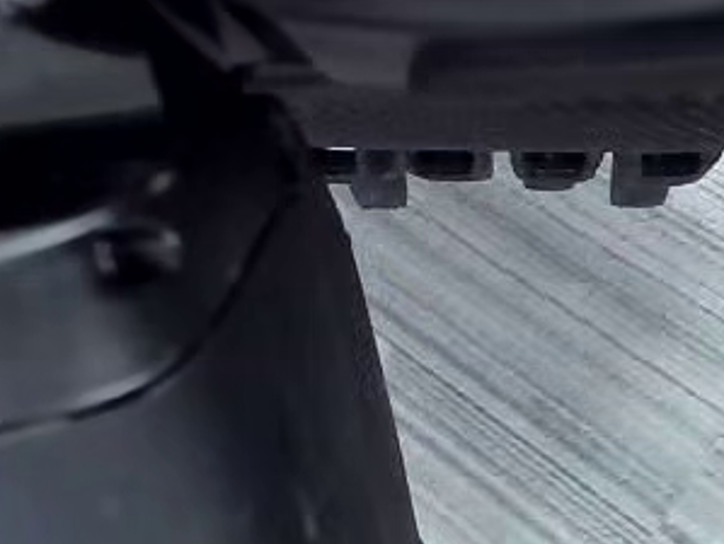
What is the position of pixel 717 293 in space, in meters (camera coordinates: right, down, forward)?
(0.272, 0.017, 0.532)

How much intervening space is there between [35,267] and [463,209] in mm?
608

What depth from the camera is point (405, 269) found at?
0.663 metres

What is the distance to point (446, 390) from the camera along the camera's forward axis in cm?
62.7

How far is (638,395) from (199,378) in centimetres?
55.8

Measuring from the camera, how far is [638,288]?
0.561 meters

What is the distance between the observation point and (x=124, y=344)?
4.6cm

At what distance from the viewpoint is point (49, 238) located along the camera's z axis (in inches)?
1.81

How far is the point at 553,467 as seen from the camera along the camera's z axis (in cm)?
57.1

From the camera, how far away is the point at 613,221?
1.892 ft

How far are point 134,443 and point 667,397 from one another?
1.835ft

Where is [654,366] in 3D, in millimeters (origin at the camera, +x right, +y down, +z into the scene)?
(230, 74, 547)

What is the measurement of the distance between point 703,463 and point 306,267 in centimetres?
54.8

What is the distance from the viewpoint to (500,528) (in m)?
0.586

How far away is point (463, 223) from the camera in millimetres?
640

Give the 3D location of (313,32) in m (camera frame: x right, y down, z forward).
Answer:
(-0.003, -0.017, 0.054)

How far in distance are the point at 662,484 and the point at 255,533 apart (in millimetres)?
552

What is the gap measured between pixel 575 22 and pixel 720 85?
18mm
